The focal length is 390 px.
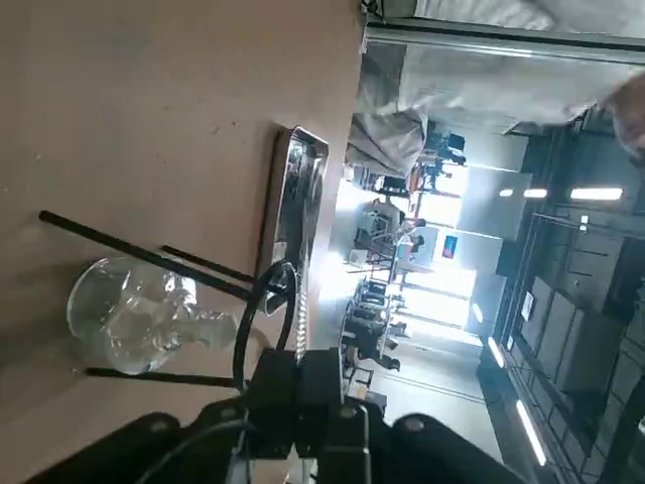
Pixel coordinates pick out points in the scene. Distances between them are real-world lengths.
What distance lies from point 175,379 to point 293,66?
41.1 centimetres

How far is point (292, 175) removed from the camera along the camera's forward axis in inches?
23.28

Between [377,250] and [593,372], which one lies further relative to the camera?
[377,250]

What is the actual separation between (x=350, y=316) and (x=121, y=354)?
6.316 m

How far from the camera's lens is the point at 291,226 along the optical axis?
25.06 inches

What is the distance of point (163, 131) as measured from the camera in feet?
0.953

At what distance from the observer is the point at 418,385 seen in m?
5.971

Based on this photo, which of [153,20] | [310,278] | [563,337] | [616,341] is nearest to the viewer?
[153,20]

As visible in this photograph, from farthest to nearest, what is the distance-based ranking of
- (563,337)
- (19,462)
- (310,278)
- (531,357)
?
(531,357)
(563,337)
(310,278)
(19,462)

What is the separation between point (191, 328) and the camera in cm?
24.2

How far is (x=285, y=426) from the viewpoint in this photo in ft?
0.362

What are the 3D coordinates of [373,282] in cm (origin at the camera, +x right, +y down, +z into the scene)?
(76.9, 59.0, 628.7)

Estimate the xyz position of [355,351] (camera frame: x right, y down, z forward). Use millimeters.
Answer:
(490, 1740, 6444)

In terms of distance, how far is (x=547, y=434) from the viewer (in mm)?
4653

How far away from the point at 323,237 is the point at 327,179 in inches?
5.33

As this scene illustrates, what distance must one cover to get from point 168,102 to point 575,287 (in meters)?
5.541

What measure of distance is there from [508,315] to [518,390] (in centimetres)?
109.0

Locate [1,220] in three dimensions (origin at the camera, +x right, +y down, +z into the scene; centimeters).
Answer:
(-15.8, -1.3, 18.9)

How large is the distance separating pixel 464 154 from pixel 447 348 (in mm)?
3040

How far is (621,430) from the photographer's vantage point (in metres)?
3.545

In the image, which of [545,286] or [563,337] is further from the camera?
[545,286]

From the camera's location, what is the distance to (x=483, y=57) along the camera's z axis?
2.687 ft

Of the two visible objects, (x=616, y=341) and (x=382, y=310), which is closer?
(x=616, y=341)
